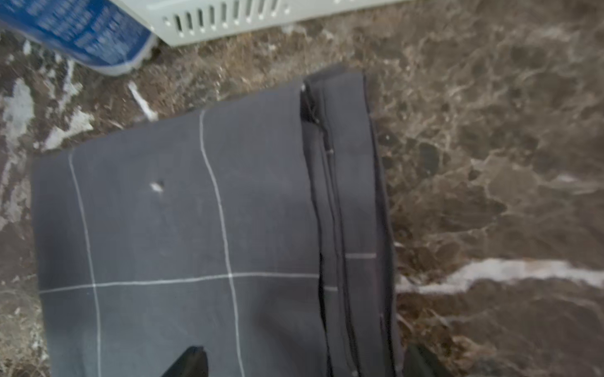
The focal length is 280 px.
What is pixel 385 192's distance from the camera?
0.12 meters

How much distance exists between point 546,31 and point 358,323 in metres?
0.12

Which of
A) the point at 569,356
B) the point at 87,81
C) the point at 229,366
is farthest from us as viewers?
the point at 87,81

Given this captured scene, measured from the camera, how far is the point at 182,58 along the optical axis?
0.511 ft

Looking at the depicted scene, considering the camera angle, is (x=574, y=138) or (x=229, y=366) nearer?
(x=574, y=138)

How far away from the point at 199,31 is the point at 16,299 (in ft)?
0.68

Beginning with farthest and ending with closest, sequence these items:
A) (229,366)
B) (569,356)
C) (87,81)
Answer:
1. (87,81)
2. (229,366)
3. (569,356)

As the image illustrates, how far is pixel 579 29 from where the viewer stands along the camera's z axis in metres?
0.10

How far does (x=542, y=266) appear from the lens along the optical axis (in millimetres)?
99

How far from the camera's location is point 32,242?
0.18 m

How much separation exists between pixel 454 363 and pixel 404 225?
53 millimetres

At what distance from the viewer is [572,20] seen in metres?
0.10

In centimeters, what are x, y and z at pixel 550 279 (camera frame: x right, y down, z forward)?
(8.9, 3.1, 9.8)

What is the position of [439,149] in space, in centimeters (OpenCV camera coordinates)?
(5.5, -1.4, 11.3)

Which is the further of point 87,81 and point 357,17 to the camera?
point 87,81

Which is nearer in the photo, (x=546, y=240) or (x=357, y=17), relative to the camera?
(x=546, y=240)

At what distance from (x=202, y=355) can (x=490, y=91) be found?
13.7 cm

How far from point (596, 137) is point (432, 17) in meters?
0.07

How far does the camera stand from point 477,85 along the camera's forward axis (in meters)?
0.11

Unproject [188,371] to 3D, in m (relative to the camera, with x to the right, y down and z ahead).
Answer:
(-0.033, 0.050, 0.079)

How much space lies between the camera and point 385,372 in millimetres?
105

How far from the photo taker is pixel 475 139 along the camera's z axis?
109mm

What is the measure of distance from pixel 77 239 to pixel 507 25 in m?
0.23
